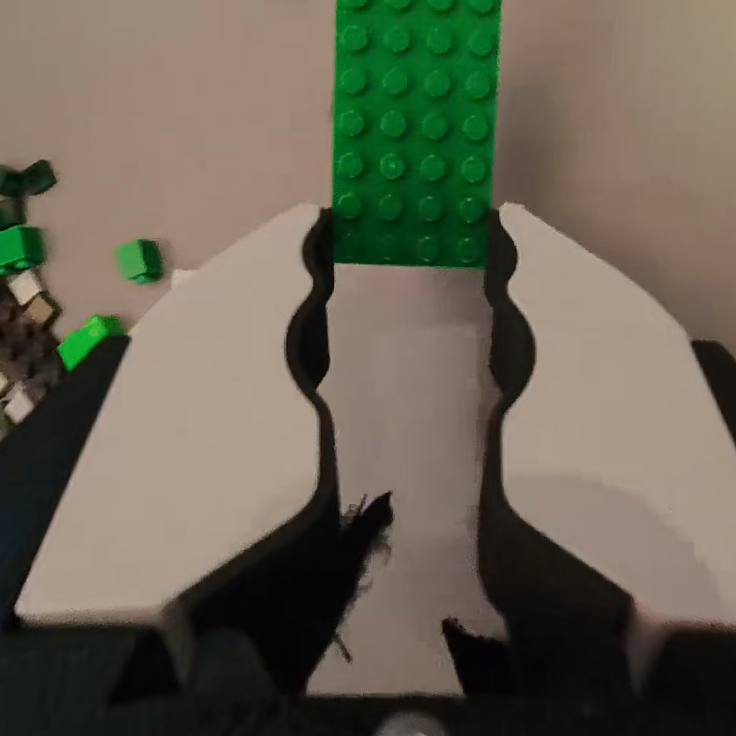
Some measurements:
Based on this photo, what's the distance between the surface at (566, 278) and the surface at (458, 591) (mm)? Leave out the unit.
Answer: 102
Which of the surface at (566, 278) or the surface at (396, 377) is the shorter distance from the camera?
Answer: surface at (566, 278)
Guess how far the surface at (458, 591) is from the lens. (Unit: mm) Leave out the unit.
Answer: 182
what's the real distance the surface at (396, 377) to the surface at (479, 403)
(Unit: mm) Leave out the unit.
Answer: 22
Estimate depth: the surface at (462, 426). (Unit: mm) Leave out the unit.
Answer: 177
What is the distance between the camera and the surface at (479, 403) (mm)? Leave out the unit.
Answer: 175
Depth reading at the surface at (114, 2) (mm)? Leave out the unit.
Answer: 198
